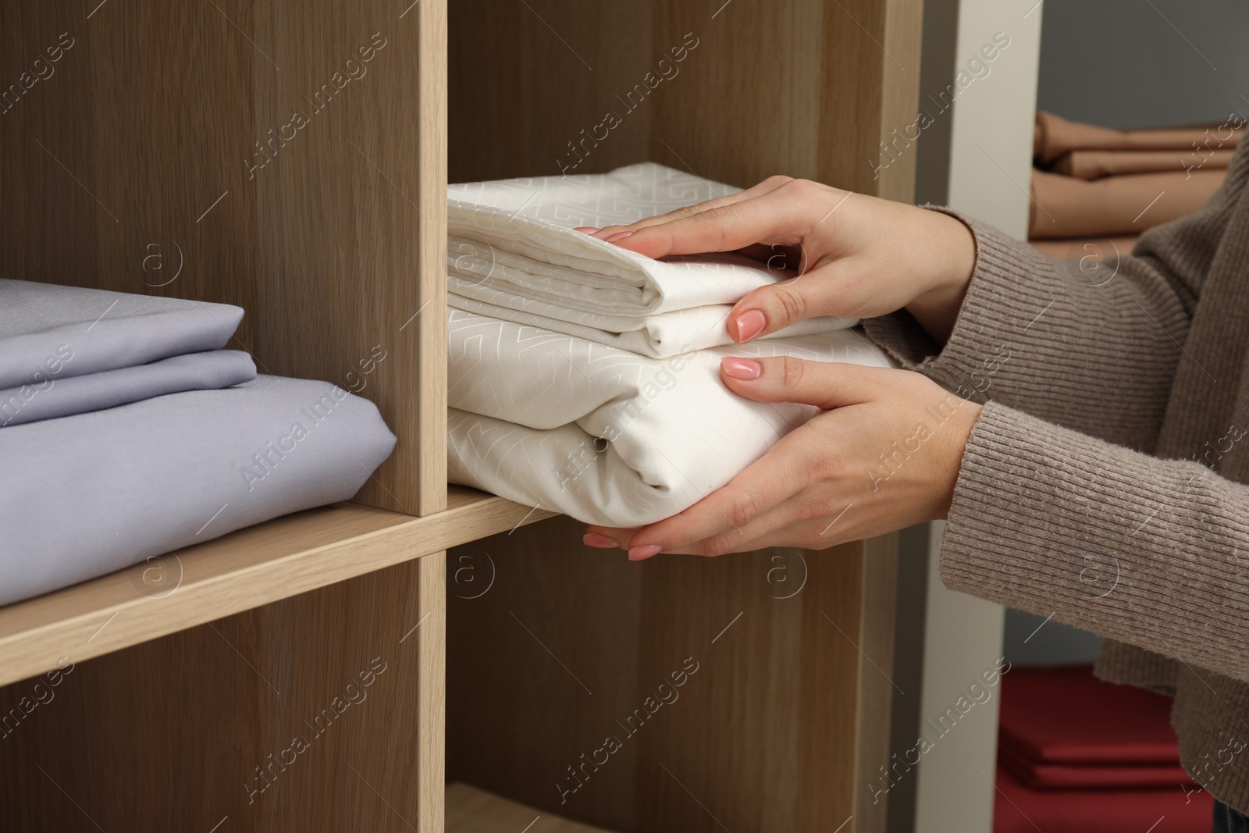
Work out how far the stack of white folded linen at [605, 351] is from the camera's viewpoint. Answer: 67.2 centimeters
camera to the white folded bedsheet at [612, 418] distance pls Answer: 65.0 centimeters
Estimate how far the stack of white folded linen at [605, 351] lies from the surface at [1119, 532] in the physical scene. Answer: 26.9 centimeters
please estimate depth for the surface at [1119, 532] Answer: 72.5 centimeters
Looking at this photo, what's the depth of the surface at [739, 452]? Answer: 68.6 centimeters
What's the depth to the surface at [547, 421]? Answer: 67.6 centimeters
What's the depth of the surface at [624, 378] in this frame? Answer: 65.0 centimeters
